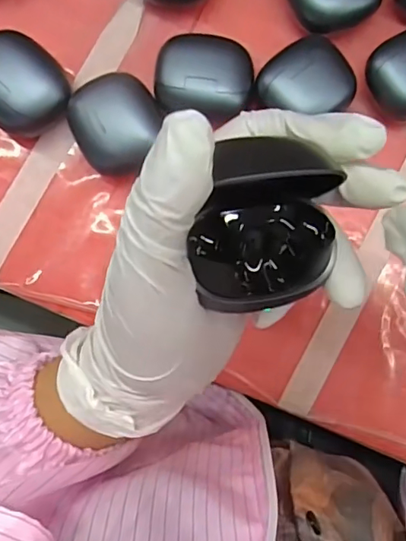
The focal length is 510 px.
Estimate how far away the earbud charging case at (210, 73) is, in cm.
30.5
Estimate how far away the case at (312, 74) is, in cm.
30.8
